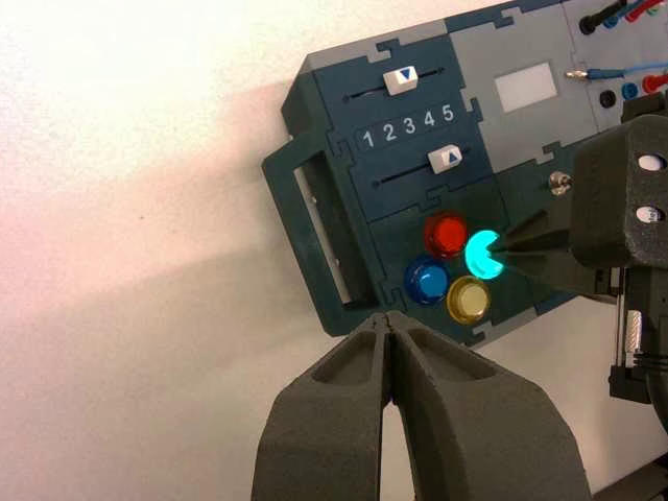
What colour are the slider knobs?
The slider knobs are white with blue triangles.

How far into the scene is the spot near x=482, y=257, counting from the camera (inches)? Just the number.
11.9

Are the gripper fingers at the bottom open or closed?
Closed

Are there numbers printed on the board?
Yes, the numbers 1 to 5 are printed on it.

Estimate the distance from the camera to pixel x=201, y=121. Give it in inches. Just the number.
12.8

